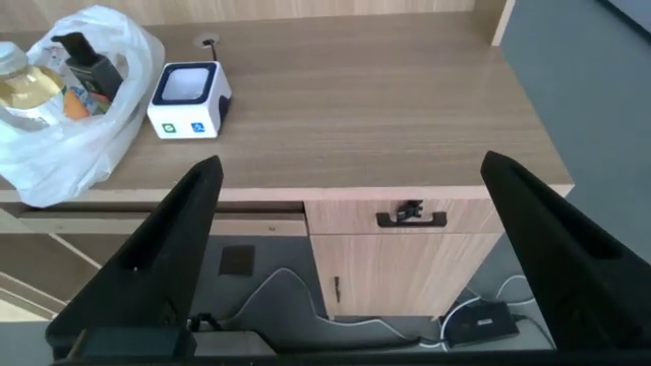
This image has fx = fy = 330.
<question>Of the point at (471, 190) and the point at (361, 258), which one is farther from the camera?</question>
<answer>The point at (361, 258)</answer>
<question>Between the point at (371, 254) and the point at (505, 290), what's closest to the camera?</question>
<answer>The point at (371, 254)</answer>
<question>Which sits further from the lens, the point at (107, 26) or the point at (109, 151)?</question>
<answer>The point at (107, 26)</answer>
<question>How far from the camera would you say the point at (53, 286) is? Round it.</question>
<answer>0.95m</answer>
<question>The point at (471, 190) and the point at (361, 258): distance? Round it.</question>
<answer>0.30m</answer>
